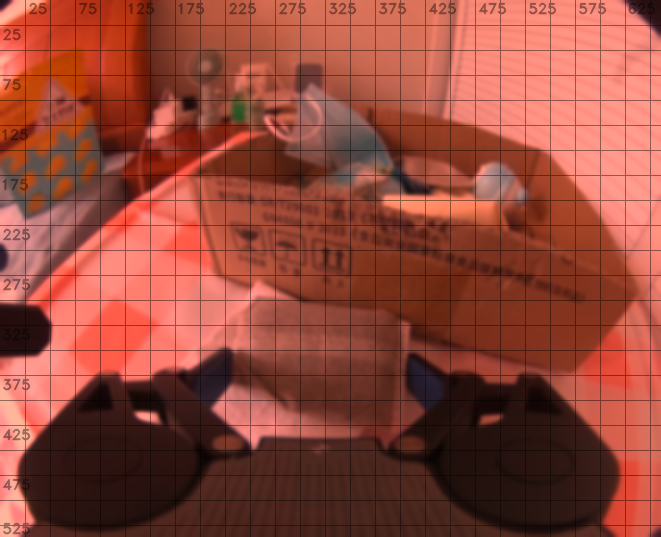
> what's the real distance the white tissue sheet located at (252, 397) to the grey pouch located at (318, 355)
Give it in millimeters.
37
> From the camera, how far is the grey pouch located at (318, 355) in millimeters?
128
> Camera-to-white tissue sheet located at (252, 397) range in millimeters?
132
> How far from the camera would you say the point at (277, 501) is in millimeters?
40
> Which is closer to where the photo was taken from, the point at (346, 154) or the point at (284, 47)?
point at (346, 154)
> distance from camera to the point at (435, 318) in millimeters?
155
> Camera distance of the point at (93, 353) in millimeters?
160
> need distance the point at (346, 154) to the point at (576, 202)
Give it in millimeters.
206
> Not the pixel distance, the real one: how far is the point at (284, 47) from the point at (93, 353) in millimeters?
905
